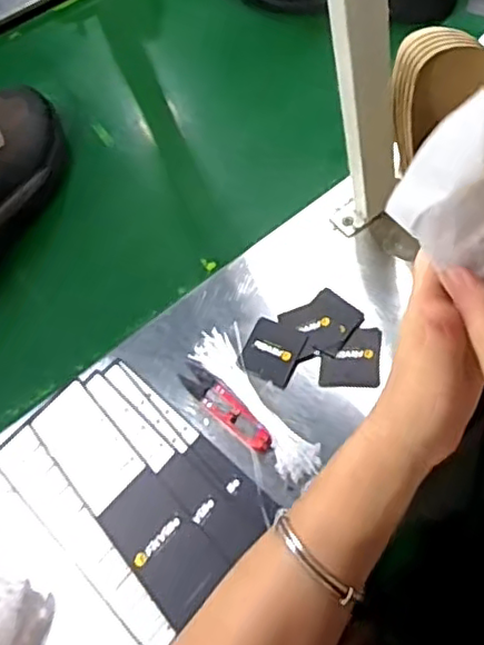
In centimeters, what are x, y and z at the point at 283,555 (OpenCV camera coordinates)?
(2.6, 12.6, 40.3)

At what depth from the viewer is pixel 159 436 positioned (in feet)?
1.882

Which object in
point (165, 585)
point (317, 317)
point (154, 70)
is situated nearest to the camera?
point (165, 585)

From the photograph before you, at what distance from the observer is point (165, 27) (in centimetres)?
86.2

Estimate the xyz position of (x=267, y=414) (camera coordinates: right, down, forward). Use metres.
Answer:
(0.024, 0.070, 0.562)

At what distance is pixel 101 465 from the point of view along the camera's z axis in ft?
1.881

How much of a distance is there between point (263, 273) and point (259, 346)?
0.247 feet

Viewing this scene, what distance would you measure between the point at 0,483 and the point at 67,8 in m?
0.653

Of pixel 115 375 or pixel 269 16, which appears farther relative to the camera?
pixel 269 16

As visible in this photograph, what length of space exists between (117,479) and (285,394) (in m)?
0.146

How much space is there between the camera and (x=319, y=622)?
39.3 cm

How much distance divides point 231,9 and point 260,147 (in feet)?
0.772

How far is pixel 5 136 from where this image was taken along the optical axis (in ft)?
2.327

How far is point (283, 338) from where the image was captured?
58.8 cm

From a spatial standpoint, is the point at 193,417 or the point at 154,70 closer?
the point at 193,417

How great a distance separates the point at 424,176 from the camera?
0.310m

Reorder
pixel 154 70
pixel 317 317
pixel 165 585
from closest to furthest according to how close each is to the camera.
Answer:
pixel 165 585 < pixel 317 317 < pixel 154 70

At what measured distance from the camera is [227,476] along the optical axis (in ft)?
1.800

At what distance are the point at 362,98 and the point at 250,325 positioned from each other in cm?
23.3

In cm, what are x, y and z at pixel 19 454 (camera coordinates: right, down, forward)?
(-17.9, 9.9, 59.9)

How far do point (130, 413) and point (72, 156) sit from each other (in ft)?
1.102

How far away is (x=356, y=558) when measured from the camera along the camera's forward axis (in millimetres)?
394
